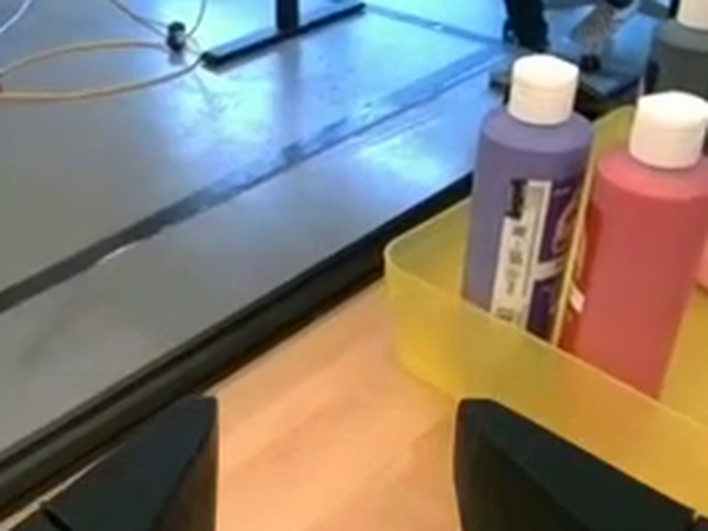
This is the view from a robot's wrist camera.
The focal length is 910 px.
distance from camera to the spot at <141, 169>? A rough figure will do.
Approx. 240cm
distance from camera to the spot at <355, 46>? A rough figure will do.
Approx. 316cm
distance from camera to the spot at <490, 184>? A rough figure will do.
Approx. 42cm
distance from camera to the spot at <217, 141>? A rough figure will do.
Approx. 254cm
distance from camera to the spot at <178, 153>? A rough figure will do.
Approx. 249cm
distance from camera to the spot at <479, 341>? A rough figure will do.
Approx. 43cm
